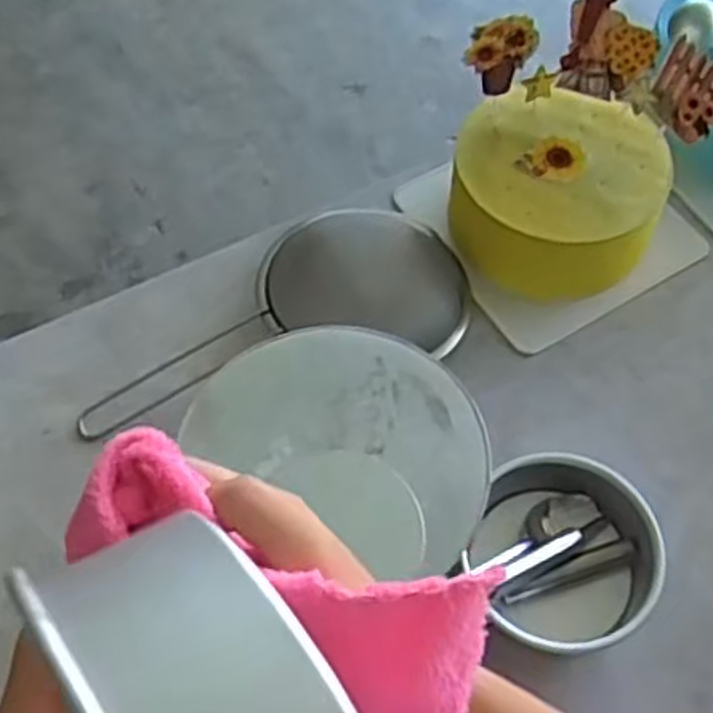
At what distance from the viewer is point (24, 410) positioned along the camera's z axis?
2.425 ft

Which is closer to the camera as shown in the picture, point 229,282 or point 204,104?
point 229,282

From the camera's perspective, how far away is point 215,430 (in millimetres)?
633

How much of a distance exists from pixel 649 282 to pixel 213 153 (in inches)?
46.66

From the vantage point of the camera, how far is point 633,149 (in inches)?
29.46

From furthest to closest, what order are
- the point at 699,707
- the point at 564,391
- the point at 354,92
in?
the point at 354,92 > the point at 564,391 > the point at 699,707

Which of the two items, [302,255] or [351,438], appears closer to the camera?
[351,438]

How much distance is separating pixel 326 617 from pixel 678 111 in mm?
593

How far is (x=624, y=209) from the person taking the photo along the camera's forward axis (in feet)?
2.37

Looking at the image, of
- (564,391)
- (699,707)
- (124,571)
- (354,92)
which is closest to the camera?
(124,571)

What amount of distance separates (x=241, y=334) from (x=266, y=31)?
1.37 m

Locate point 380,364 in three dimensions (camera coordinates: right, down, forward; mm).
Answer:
(17, 6, 659)

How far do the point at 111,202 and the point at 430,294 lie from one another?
1122 millimetres

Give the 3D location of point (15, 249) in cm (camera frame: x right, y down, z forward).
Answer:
(-60.5, -19.1, 164.9)

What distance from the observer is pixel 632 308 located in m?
0.75

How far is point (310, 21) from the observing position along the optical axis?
194.9cm

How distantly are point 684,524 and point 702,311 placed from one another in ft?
0.61

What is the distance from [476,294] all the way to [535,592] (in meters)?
0.26

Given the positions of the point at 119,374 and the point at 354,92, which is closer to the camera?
the point at 119,374

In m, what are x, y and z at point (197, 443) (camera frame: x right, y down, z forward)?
(-0.108, 0.059, 0.629)

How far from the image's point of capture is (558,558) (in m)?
0.64

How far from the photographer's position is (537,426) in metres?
0.73

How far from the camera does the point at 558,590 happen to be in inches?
25.48
